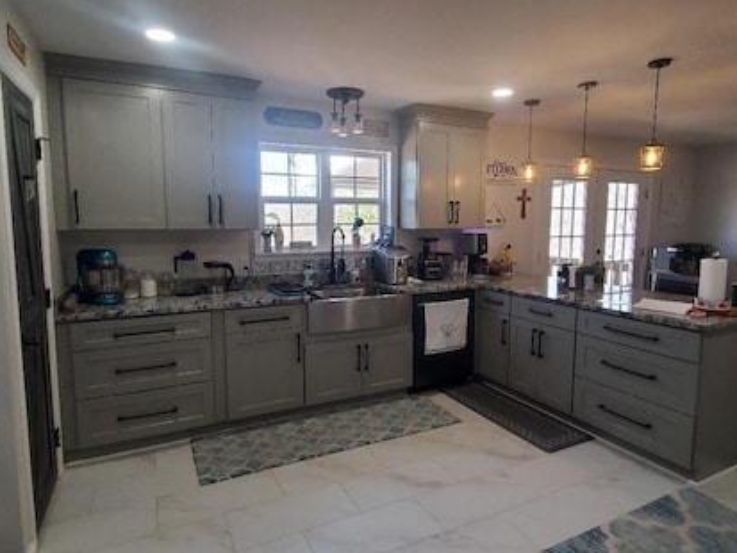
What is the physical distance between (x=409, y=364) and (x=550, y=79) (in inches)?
90.8

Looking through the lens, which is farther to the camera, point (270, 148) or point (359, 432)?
point (270, 148)

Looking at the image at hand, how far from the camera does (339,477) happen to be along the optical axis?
2543mm

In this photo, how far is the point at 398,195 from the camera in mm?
4225

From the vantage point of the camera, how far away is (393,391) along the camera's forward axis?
11.8 ft

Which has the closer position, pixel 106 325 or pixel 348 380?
pixel 106 325

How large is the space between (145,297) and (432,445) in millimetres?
2123

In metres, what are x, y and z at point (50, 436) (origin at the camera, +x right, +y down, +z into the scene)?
(-1.64, 0.82, 2.36)

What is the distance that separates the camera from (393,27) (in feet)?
7.69

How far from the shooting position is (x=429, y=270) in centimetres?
407

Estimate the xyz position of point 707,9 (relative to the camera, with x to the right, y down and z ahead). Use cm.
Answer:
(157, -124, 215)

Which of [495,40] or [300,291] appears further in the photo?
[300,291]

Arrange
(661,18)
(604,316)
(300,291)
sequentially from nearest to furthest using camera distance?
(661,18)
(604,316)
(300,291)

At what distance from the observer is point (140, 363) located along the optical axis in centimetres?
271

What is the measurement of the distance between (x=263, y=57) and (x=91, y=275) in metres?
1.75

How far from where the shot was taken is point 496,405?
11.3 ft

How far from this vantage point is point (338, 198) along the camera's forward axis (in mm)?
4055

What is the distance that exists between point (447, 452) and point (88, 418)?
2.10m

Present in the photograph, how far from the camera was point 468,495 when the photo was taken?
2.39 meters

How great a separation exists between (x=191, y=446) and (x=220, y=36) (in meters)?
2.40

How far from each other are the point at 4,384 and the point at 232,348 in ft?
4.40

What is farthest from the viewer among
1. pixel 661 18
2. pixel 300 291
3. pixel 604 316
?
pixel 300 291

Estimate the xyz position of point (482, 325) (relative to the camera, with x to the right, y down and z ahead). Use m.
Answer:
(0.94, 0.40, 3.86)
